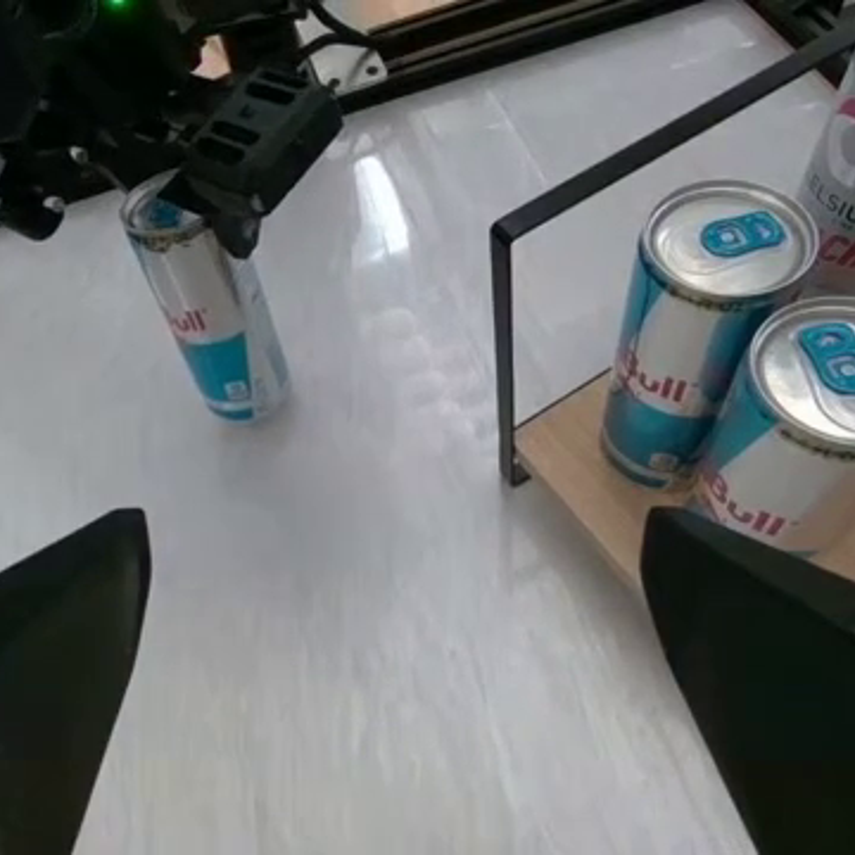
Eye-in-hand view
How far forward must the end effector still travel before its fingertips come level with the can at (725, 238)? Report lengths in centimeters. 15.6
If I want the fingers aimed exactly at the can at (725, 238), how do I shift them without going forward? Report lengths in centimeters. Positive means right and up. [11.9, 2.6]
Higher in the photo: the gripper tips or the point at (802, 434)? the point at (802, 434)
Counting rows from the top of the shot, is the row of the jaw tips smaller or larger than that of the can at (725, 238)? larger
